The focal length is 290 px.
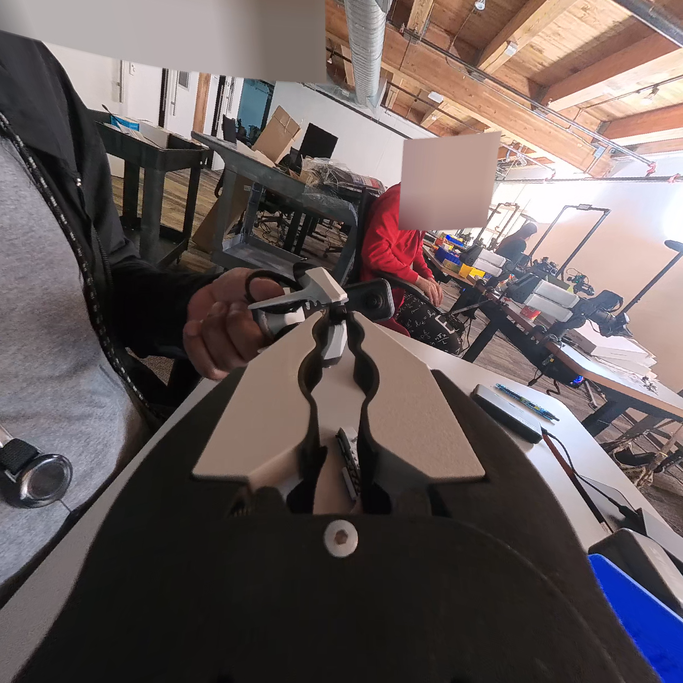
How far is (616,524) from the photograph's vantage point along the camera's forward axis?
418mm

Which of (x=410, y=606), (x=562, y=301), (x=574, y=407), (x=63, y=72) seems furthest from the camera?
(x=574, y=407)

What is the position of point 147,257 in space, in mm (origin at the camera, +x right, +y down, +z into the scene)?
(-1068, -460, 1574)

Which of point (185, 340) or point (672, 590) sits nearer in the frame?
point (185, 340)

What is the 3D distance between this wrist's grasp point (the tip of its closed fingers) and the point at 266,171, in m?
1.88

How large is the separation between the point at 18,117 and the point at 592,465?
2.821 ft

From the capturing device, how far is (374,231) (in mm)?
1268

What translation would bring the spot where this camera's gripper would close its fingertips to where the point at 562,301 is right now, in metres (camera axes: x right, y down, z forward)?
(0.921, -0.152, 1.041)

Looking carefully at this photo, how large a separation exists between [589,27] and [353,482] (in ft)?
17.72

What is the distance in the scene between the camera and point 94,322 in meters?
0.26

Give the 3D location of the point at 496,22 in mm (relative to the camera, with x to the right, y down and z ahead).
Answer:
(2031, -4177, 3757)

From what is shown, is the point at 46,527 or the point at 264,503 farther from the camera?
the point at 46,527

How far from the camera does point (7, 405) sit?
0.596 ft

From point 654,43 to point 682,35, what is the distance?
1085 millimetres

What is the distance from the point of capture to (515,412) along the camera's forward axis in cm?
53.9

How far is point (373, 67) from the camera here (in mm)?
4266

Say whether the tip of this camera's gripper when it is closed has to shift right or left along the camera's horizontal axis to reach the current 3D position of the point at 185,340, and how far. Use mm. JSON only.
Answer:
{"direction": "left", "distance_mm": 121}

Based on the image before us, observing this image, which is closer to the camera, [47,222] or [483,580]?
[483,580]

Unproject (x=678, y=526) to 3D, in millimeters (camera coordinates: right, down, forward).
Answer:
(2373, 1302, 2015)

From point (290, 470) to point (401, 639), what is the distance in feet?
0.12

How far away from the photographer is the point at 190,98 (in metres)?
4.84

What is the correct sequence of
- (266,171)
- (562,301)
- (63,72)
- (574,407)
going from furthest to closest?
(574,407) → (266,171) → (562,301) → (63,72)

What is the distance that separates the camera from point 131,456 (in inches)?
10.22

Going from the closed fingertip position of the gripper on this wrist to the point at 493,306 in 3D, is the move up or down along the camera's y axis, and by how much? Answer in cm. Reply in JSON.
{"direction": "up", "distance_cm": 19.3}

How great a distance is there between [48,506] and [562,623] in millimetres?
278

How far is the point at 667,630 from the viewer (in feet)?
0.66

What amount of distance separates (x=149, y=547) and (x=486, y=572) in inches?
2.31
